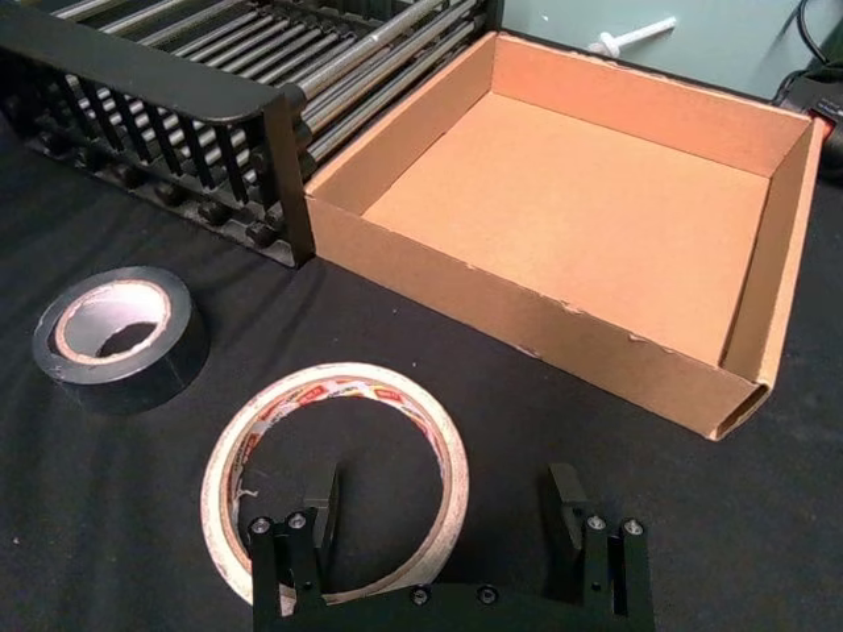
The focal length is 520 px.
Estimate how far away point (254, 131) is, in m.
0.20
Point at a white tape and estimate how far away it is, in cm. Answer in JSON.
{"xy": [320, 382], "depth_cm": 20.8}
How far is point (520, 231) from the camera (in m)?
0.27
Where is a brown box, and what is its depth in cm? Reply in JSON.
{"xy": [603, 216], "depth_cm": 28.3}
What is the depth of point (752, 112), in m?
0.29
